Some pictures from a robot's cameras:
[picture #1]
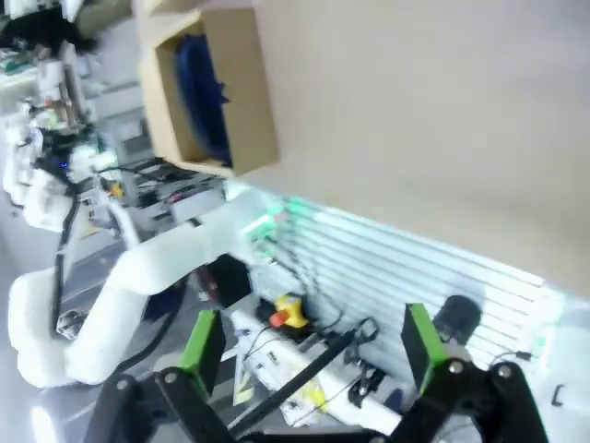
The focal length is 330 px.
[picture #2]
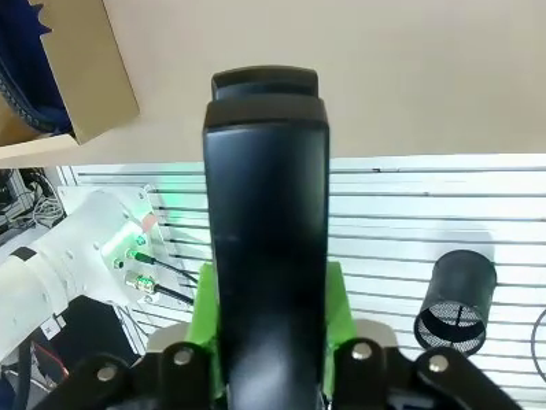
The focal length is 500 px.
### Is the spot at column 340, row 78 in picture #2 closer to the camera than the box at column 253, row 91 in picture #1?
yes

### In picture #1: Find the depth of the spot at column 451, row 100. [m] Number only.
0.280

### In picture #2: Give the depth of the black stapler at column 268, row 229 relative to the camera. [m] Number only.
0.109

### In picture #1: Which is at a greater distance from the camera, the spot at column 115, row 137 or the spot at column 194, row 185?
spot at column 194, row 185

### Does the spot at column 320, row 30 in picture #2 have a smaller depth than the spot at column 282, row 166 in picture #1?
yes

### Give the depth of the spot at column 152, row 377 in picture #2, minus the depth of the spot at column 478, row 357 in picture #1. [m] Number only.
-0.420

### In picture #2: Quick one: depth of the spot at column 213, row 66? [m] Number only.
0.413

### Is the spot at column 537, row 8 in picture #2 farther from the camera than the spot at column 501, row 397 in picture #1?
yes

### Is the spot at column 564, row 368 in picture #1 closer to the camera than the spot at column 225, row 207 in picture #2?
no

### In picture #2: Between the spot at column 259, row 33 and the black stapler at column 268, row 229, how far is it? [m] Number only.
0.304

